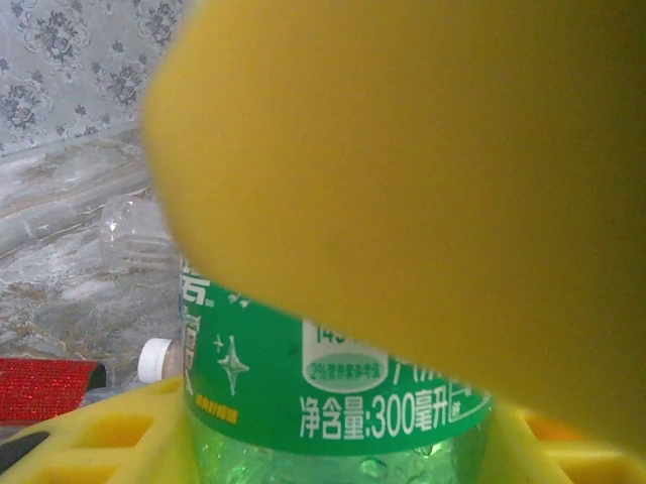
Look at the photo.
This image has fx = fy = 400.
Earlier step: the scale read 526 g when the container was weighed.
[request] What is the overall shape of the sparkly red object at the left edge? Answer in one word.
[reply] Cylindrical
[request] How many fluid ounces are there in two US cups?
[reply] There are 16 US fluid ounces in two US cups.
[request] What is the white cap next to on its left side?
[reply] The white cap is next to a sparkly red object.
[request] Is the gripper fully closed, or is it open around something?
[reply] Open around a bottle
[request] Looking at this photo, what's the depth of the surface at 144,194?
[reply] It's roughly 41.4 centimetres from the lens.
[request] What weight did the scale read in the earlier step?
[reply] The scale read 526 g.
